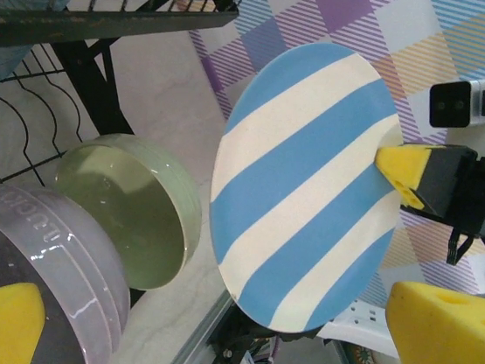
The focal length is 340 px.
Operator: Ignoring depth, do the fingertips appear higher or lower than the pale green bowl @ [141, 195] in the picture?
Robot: Lower.
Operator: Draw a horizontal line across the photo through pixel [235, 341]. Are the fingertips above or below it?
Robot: Above.
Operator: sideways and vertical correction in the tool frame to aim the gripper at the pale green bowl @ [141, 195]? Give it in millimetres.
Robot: Left by 75 mm, down by 114 mm.
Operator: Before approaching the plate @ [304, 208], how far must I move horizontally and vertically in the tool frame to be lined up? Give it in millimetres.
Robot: Right by 64 mm, down by 55 mm.
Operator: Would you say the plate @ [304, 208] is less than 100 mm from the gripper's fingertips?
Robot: No.
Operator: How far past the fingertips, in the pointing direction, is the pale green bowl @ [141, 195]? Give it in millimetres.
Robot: 254 mm.
